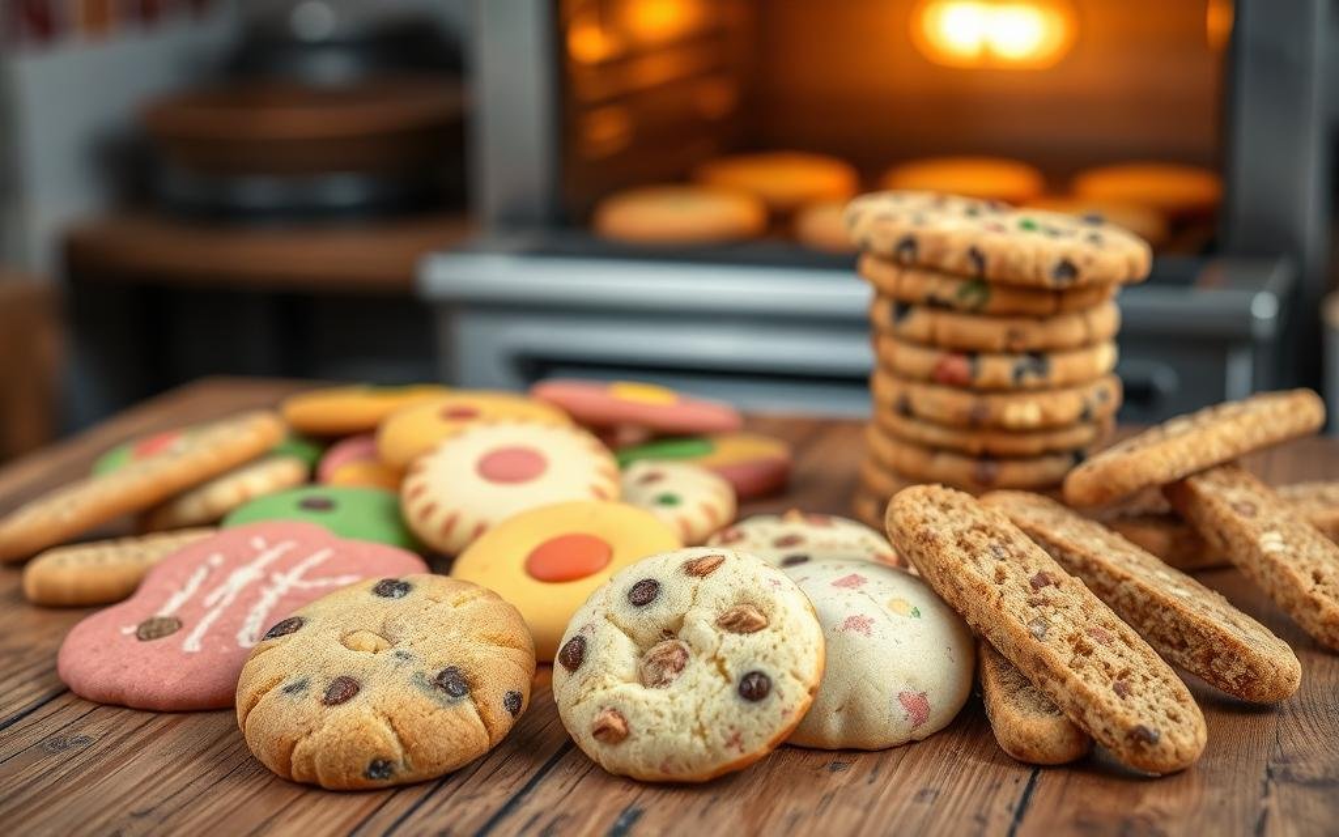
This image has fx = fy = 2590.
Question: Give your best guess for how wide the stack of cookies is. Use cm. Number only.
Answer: 7.4

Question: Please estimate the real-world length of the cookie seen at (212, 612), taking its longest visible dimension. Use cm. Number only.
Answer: 8.7

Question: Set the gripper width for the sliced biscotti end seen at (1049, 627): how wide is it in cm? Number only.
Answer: 2.3

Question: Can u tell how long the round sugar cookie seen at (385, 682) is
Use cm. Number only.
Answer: 6.6

